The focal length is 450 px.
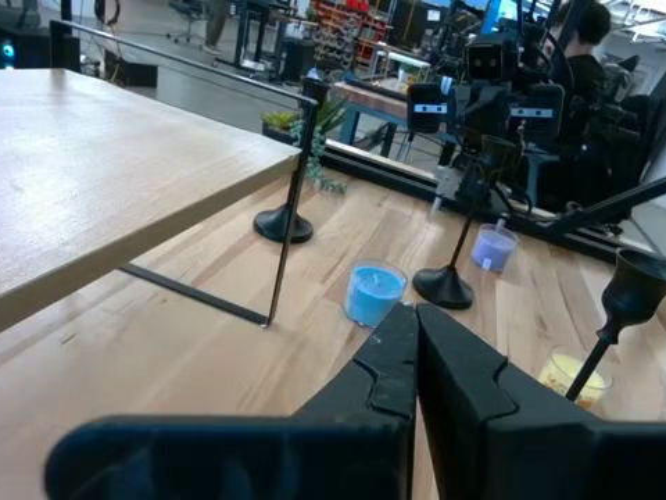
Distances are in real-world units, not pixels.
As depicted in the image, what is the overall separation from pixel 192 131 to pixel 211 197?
3.74 inches

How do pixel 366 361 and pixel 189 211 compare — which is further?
pixel 189 211

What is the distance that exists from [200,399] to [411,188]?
0.553 metres

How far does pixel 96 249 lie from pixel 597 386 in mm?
360

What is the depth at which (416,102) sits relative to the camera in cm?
58.2

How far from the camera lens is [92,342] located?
32.0 cm

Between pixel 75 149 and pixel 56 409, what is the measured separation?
0.152 metres

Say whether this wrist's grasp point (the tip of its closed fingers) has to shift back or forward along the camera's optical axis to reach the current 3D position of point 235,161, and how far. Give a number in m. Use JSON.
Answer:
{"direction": "forward", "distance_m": 0.149}

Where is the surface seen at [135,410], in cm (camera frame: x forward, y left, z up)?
(28.0, 11.9, -9.7)

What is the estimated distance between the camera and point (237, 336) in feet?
1.165

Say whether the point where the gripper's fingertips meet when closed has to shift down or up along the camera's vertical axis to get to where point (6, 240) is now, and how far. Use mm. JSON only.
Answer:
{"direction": "up", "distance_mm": 23}

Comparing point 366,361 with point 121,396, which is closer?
point 366,361

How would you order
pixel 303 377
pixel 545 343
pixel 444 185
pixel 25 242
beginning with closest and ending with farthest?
pixel 25 242
pixel 303 377
pixel 545 343
pixel 444 185

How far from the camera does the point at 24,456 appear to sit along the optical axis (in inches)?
9.57

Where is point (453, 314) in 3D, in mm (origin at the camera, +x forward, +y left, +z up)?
(453, -123, -66)

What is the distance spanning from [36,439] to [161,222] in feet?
0.526

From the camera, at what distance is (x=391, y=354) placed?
0.077 m

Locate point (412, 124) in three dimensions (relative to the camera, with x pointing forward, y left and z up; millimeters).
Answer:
(592, -106, 166)

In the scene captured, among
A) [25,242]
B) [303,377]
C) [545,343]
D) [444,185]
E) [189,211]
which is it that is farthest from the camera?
[444,185]

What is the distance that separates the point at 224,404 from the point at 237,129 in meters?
0.185

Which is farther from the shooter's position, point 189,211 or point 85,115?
point 85,115

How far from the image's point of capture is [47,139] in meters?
0.223

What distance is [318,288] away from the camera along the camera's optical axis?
44.1 centimetres

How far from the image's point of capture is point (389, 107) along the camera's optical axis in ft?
5.702

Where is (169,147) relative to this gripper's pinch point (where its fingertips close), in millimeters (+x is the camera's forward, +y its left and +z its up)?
(145, 108, 76)

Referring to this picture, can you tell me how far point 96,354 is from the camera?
31.2 cm

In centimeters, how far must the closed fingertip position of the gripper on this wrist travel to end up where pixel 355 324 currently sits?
29.8
